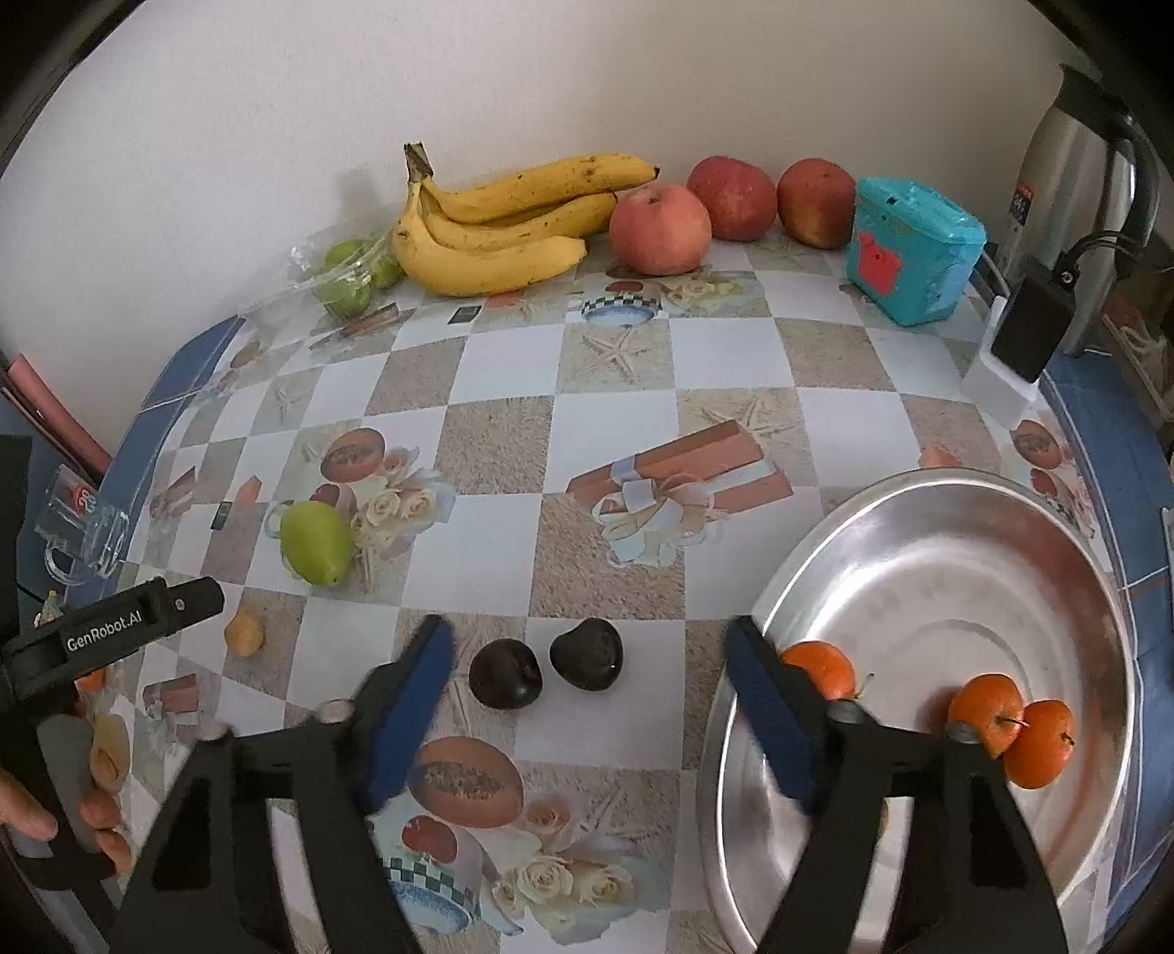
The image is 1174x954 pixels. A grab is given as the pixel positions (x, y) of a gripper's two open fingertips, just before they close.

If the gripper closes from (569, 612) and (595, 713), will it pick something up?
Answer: Yes

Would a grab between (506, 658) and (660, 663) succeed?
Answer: No

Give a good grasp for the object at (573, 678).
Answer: [[579, 714], [598, 600]]

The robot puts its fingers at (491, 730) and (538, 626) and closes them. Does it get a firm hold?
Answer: Yes

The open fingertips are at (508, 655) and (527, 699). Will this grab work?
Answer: No

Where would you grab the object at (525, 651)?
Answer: [[502, 630], [517, 727]]

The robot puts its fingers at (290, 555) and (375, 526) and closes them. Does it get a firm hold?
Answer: Yes

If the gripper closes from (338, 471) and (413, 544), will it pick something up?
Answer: No

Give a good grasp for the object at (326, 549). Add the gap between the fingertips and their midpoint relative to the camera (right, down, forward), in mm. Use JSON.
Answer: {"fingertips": [[304, 600], [357, 504]], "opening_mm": 61, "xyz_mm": [-136, 25, 213]}

